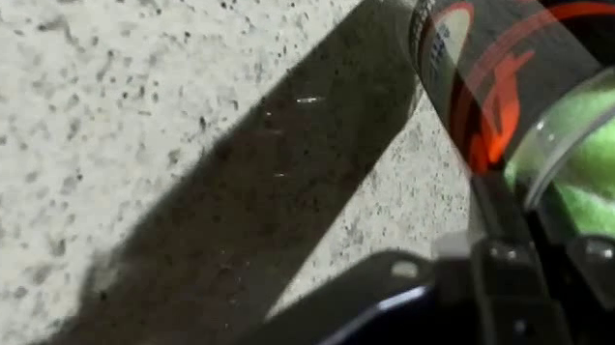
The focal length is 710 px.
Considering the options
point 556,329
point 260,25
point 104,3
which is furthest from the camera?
point 260,25

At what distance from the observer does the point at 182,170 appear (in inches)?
9.63

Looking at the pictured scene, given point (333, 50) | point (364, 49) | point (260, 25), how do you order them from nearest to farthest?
1. point (260, 25)
2. point (333, 50)
3. point (364, 49)

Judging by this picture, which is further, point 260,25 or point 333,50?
point 333,50

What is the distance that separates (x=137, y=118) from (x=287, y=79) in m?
0.078

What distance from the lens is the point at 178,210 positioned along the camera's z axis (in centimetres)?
24.8

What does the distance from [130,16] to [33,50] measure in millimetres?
33

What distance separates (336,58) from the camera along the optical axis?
31.2 centimetres

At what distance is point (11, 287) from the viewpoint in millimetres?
200

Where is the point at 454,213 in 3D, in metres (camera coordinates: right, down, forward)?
(0.101, 0.028, 0.477)

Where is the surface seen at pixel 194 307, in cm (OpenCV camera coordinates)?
(-4.0, 4.9, 26.7)

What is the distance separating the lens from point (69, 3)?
194 mm

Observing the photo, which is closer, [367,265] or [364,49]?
[367,265]

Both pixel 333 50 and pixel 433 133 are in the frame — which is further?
pixel 433 133

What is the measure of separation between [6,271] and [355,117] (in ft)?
0.590

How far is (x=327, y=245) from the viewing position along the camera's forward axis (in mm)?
341

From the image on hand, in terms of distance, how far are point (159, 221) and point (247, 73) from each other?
0.205ft

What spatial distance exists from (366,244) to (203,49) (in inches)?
6.75

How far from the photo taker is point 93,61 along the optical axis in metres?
0.204

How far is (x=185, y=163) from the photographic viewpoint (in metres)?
0.246

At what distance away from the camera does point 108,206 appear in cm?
22.1

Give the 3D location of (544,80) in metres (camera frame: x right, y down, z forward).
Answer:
(0.056, -0.022, 0.163)

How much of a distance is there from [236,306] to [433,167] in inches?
7.31
